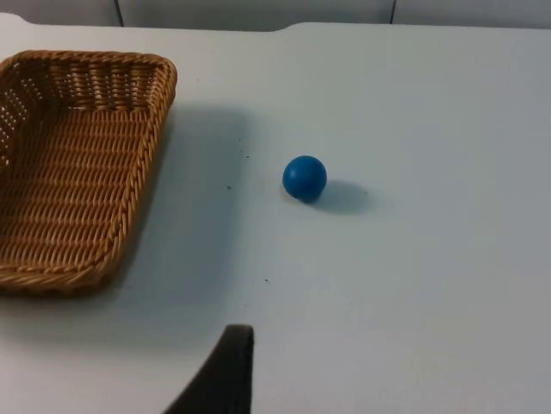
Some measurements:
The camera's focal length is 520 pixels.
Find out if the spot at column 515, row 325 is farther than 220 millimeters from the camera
Yes

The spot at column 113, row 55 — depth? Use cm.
~58.0 centimeters

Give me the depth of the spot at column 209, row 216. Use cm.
~51.2 centimeters

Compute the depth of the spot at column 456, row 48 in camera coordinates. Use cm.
~70.1 centimeters

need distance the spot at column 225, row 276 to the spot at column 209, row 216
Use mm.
~73 millimeters

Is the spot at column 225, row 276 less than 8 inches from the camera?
No

